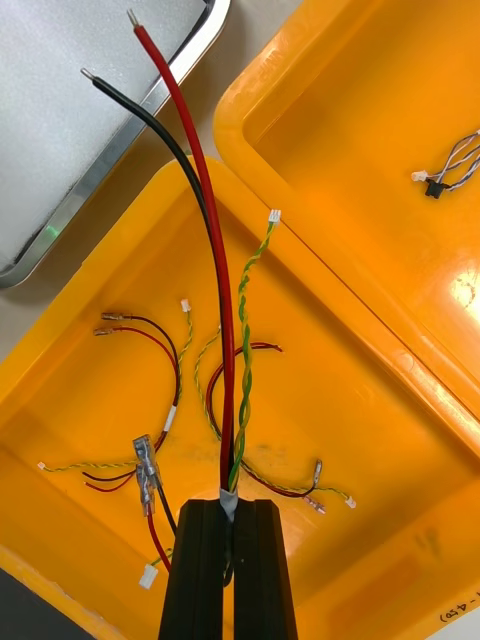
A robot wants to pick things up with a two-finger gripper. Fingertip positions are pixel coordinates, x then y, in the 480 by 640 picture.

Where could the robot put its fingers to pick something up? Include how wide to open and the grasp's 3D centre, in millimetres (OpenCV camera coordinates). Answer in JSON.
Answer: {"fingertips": [[128, 470], [176, 463]], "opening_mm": 41, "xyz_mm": [-63, 118, 315]}

